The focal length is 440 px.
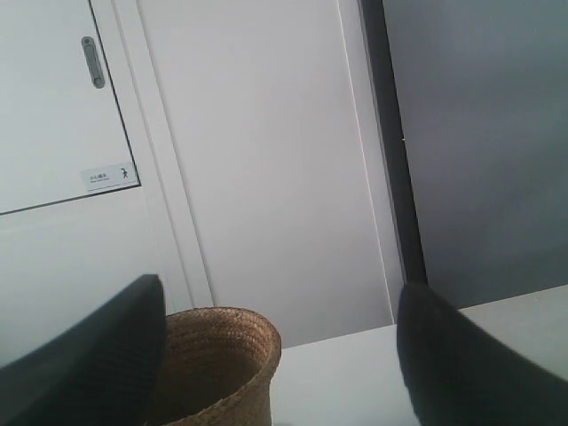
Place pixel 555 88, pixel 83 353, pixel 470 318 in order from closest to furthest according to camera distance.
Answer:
1. pixel 83 353
2. pixel 470 318
3. pixel 555 88

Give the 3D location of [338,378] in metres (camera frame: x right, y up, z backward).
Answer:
(0.103, -0.339, -0.811)

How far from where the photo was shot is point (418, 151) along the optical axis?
49.56 inches

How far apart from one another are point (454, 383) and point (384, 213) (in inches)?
52.27

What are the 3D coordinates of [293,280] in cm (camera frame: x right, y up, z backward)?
(3.4, -27.7, -140.2)

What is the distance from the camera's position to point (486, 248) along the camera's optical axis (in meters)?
1.316

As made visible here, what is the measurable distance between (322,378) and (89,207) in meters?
0.895

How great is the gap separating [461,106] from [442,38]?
0.194 meters

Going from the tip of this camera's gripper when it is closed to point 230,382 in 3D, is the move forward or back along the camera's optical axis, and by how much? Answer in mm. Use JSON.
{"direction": "forward", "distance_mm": 525}

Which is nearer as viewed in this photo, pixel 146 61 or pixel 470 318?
pixel 470 318

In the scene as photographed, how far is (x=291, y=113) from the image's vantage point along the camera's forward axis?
132.0 centimetres

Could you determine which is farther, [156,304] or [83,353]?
[156,304]

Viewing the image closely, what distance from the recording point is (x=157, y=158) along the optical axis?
1.324 m

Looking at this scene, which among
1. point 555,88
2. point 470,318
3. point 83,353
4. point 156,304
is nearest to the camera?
point 83,353

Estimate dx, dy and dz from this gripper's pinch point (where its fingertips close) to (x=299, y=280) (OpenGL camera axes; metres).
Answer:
(0.054, -0.242, -1.283)

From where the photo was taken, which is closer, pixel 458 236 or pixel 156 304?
pixel 156 304

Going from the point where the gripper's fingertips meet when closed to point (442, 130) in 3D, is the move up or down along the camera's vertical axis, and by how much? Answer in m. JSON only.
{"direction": "up", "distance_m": 0.215}

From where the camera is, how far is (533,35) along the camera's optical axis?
1197 millimetres

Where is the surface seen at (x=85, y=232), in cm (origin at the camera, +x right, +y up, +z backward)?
(-60.5, -11.5, -135.1)

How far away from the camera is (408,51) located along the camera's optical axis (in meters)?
1.201

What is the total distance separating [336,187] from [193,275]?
1.737 ft

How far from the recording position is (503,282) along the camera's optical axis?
1337 mm

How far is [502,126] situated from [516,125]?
1.47 inches

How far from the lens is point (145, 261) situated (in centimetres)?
137.3

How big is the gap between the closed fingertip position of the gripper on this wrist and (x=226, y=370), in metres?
0.583

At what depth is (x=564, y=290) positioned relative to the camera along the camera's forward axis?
0.971m

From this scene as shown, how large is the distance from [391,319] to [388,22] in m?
0.911
